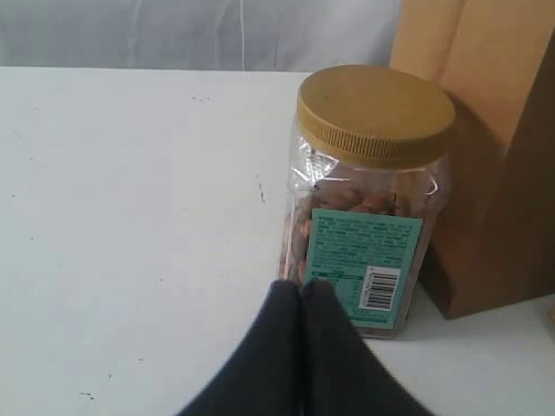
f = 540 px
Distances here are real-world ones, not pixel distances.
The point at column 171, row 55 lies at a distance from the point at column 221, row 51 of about 7.2 centimeters.
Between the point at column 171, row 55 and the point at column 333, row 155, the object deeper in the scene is the point at column 171, row 55.
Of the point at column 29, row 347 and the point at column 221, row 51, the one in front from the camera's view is the point at column 29, row 347.
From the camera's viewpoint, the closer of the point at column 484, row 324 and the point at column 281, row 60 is the point at column 484, row 324.
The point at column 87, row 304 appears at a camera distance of 37.5 centimeters.
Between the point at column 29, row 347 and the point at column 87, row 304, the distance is 4.4 centimeters.
